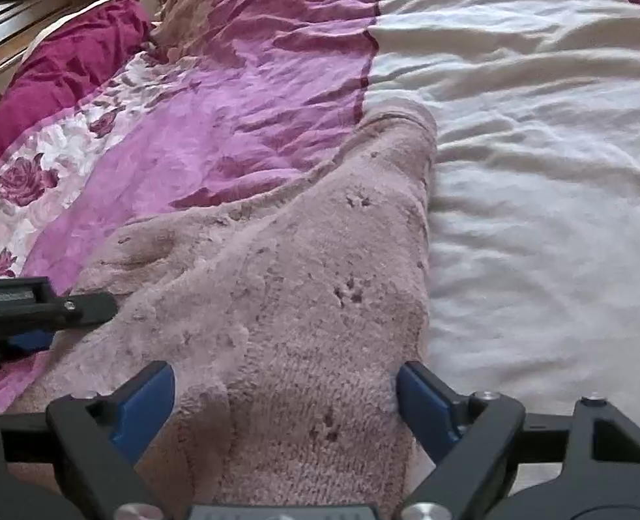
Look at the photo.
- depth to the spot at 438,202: 272 millimetres.
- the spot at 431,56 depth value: 430 millimetres.
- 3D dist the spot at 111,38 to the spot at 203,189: 913 millimetres.
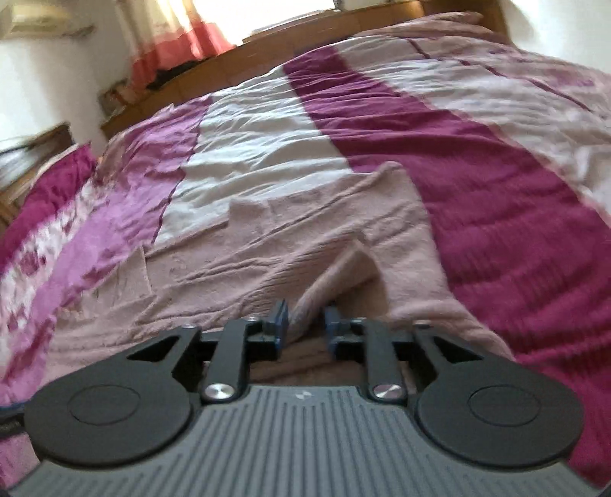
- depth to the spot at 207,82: 1900 millimetres.
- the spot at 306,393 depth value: 56 millimetres.
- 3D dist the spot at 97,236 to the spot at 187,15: 2288 millimetres.
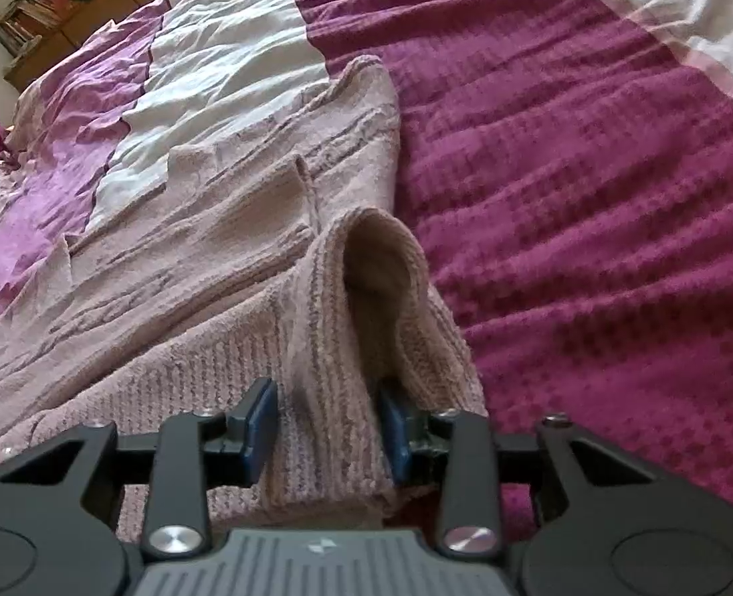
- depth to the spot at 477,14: 283 millimetres.
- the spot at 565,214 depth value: 173 millimetres.
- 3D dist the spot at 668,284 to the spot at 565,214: 52 millimetres.
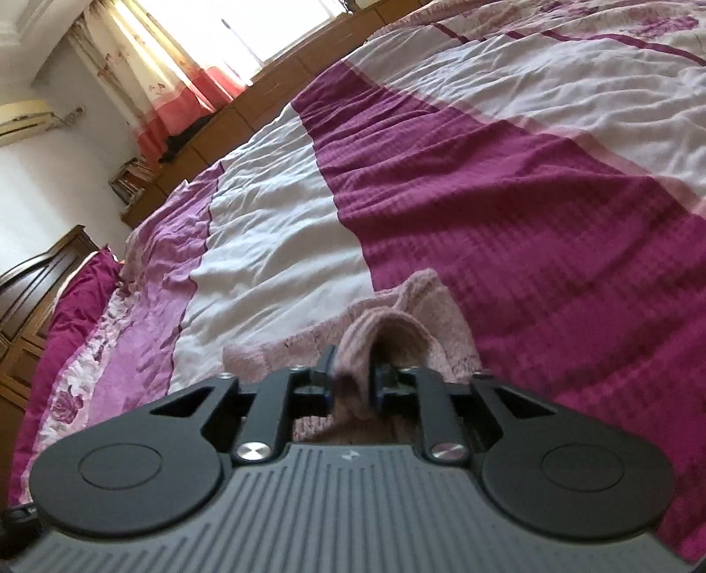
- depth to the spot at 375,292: 217 millimetres.
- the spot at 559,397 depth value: 109 millimetres.
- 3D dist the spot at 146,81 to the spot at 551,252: 2665 millimetres.
